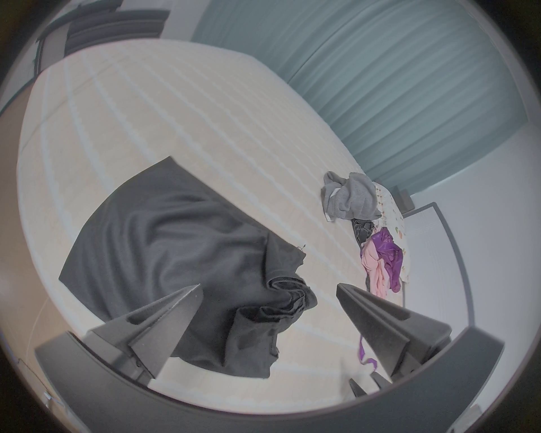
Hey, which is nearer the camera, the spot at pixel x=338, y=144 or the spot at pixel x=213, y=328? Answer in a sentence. From the camera's viewpoint, the closer of the spot at pixel x=338, y=144 and the spot at pixel x=213, y=328 is the spot at pixel x=213, y=328.
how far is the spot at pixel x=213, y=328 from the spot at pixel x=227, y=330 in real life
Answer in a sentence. The spot at pixel x=227, y=330 and the spot at pixel x=213, y=328 sit about 1.8cm from each other.
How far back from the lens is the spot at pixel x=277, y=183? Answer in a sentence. The distance between the lens and the spot at pixel x=277, y=183 is 32.0cm.
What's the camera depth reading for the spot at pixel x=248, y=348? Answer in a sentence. The spot at pixel x=248, y=348 appears at a camera distance of 15.2cm.
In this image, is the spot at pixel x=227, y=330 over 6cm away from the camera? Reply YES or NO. YES.
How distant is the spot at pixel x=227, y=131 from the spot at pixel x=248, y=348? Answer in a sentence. The actual distance between the spot at pixel x=248, y=348 and the spot at pixel x=227, y=131 is close to 39.6cm.
